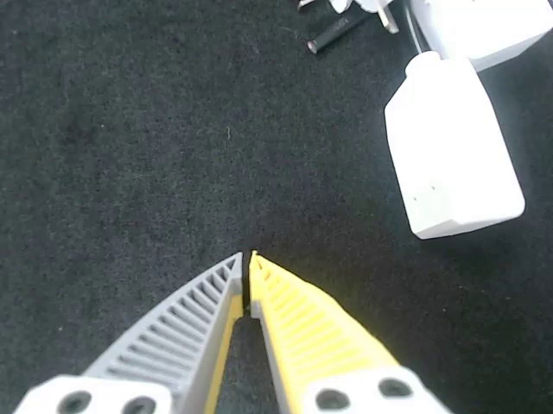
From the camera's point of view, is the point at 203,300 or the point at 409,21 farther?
the point at 409,21

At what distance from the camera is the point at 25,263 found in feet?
0.441

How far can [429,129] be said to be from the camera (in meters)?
0.111

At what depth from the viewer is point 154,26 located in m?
0.141

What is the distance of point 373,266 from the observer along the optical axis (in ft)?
0.437

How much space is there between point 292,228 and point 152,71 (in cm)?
7.4

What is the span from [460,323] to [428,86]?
7.8 cm

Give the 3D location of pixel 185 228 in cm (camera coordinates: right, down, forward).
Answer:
(-2.8, 0.9, 13.5)

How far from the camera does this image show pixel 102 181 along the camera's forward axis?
0.137 m

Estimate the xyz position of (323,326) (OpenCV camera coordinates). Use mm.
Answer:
(13, 29, 91)

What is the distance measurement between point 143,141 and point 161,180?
0.59 inches

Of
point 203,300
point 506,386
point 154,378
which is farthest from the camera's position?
point 506,386

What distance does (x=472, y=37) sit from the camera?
0.119 meters

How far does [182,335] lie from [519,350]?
0.112 metres

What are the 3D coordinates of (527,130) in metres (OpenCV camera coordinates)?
(0.090, -0.025, 0.137)

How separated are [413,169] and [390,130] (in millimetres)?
19

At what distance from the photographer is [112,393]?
0.067 metres

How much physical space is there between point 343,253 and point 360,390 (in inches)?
2.66

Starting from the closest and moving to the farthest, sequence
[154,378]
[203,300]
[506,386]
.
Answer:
[154,378]
[203,300]
[506,386]

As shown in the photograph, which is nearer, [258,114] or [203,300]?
[203,300]

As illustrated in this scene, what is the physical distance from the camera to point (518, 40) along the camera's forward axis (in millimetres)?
116

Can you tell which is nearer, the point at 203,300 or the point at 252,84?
the point at 203,300

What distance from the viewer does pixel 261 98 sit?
0.139 meters
